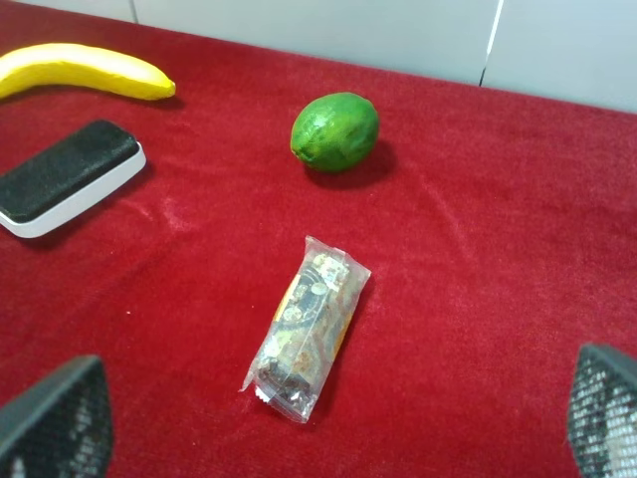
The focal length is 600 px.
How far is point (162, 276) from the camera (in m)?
0.469
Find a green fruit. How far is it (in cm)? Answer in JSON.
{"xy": [334, 129], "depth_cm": 51.2}
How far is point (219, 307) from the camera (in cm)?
45.1
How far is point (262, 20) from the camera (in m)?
0.680
